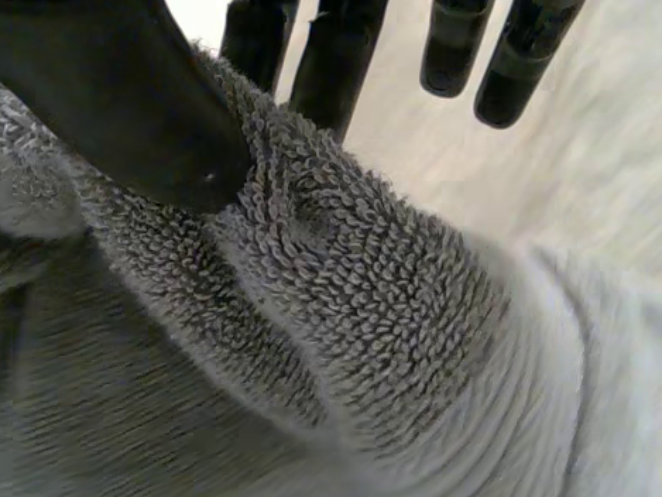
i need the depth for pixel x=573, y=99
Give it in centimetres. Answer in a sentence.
It's roughly 68.1 cm from the lens.
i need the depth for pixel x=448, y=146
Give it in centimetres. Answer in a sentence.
It's roughly 73.4 cm from the lens.
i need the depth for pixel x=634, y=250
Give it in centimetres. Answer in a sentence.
It's roughly 60.3 cm from the lens.
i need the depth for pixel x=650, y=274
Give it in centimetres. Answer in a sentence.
It's roughly 59.0 cm from the lens.
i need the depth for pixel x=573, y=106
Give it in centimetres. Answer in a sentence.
It's roughly 67.8 cm from the lens.
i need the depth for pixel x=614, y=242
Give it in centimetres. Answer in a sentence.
It's roughly 61.4 cm from the lens.
